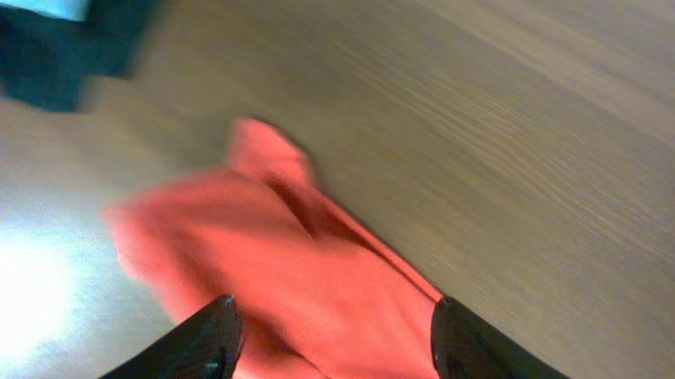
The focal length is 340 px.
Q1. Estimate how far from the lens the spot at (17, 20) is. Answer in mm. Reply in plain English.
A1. About 321 mm from the camera.

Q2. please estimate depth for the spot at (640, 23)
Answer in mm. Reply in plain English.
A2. The spot at (640, 23) sits about 327 mm away.

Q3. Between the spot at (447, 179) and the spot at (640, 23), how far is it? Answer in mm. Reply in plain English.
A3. It comes to 249 mm.

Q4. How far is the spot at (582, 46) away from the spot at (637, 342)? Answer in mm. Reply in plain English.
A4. approx 262 mm

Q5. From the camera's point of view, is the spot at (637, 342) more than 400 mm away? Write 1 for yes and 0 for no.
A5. 0

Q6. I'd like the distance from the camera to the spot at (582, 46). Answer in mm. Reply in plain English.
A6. Roughly 324 mm.

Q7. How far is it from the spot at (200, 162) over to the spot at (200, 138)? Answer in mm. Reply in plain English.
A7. roughly 24 mm

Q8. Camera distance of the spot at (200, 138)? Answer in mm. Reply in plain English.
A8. Roughly 321 mm from the viewpoint.

